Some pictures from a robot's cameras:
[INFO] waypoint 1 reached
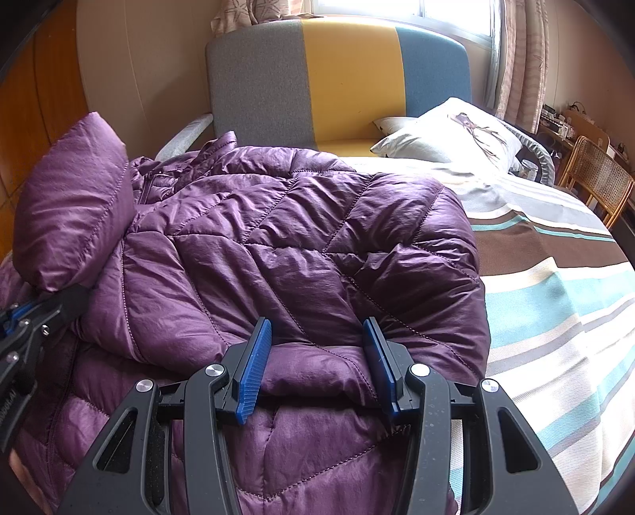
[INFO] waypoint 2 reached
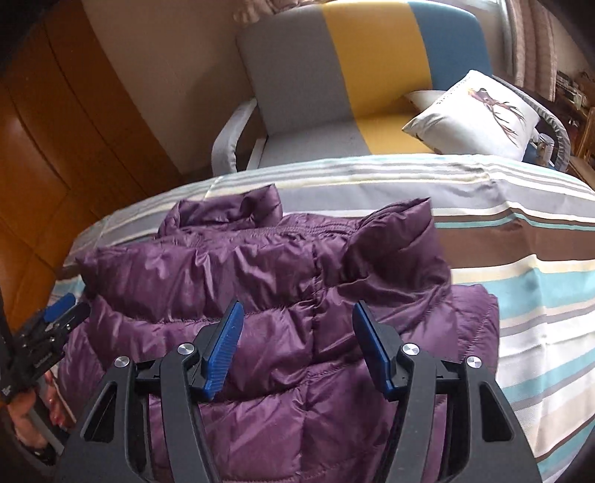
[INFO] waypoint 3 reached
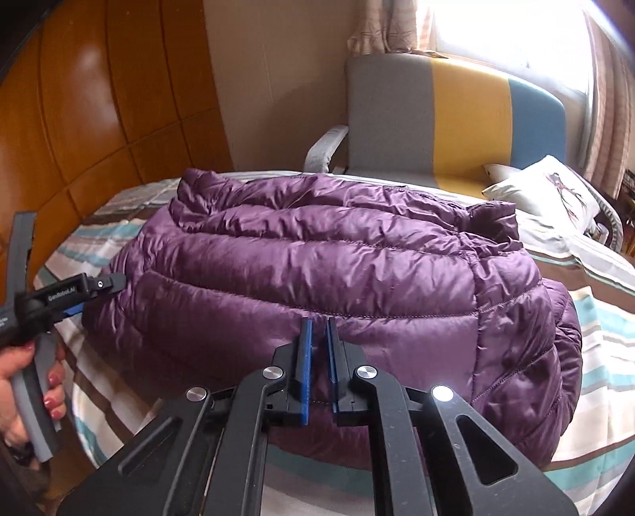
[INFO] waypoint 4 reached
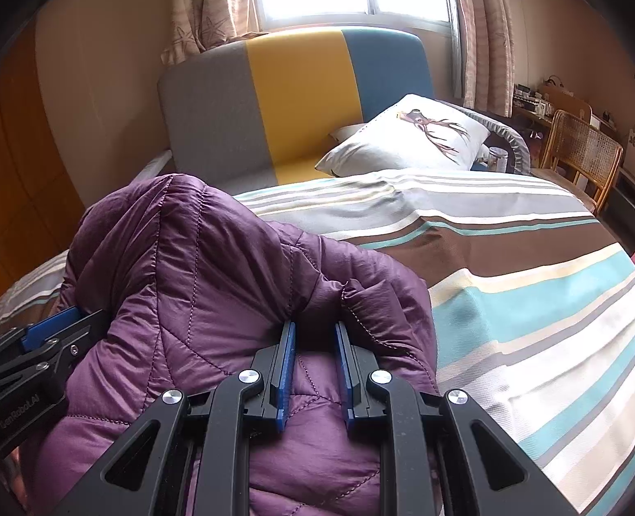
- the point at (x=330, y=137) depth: 884 millimetres.
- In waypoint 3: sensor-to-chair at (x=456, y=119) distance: 745 millimetres.
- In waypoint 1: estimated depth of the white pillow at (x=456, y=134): 495 millimetres.
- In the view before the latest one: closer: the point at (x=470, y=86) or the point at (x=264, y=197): The point at (x=264, y=197).
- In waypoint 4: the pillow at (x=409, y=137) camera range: 558 millimetres.
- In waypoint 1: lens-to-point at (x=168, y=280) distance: 122 millimetres.
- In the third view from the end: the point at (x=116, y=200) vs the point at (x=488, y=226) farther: The point at (x=116, y=200).
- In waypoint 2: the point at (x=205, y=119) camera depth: 1172 millimetres.
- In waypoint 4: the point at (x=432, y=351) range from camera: 108 millimetres.
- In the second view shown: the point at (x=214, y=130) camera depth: 1236 millimetres.
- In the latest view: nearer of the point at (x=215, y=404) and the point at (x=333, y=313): The point at (x=215, y=404).
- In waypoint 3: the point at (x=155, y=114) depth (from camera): 888 millimetres.
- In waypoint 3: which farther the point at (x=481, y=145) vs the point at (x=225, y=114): The point at (x=225, y=114).
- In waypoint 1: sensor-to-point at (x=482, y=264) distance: 159 millimetres.
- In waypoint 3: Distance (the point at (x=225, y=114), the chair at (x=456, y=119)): 1379 millimetres.
